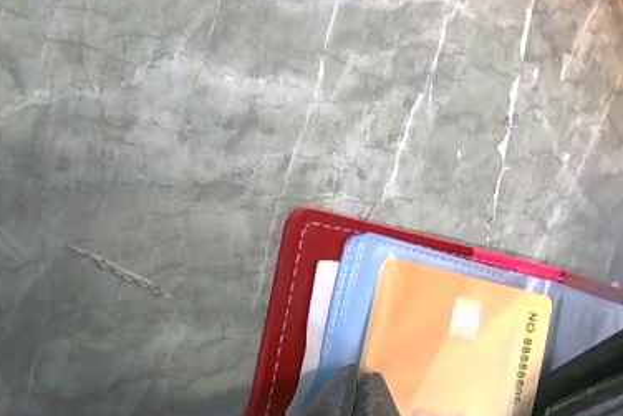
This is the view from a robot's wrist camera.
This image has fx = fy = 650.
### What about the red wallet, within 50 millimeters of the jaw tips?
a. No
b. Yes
b. Yes

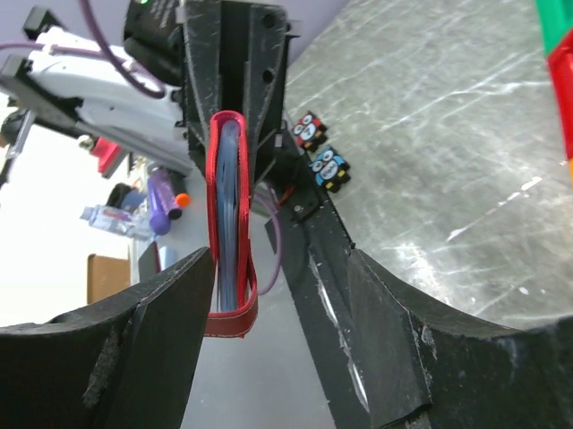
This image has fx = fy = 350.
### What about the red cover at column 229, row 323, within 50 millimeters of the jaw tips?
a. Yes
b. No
a. Yes

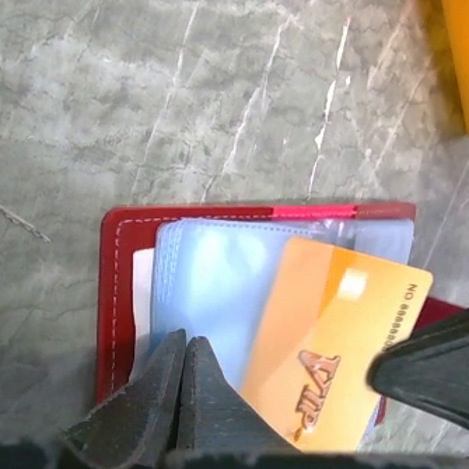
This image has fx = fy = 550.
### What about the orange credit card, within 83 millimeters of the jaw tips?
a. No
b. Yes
b. Yes

